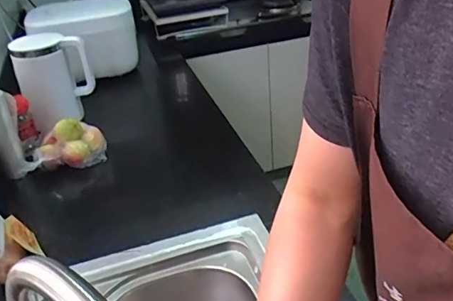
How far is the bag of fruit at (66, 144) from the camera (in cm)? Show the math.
Endpoints: (35, 149), (106, 149)
Real size ≈ 16.0 cm
Size in the image = 106 − 35 = 71 px
Focal length ≈ 470 px
Distance = focal length × real size / size in the image = 470 × 16.0 / 71 = 105.9 cm
